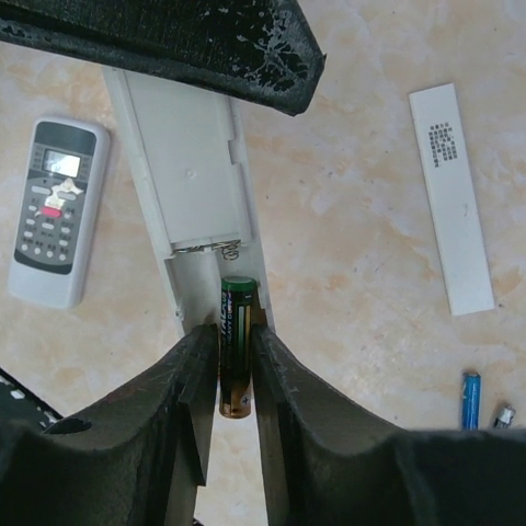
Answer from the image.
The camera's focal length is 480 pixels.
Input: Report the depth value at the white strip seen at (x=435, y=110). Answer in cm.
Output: 30.7
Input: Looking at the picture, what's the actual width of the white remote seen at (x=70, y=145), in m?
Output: 0.053
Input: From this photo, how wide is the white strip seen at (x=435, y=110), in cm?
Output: 2.9
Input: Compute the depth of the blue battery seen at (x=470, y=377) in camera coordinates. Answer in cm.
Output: 31.7
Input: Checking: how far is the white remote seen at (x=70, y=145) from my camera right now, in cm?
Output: 32.5
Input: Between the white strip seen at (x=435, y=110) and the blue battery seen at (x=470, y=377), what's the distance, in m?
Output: 0.179
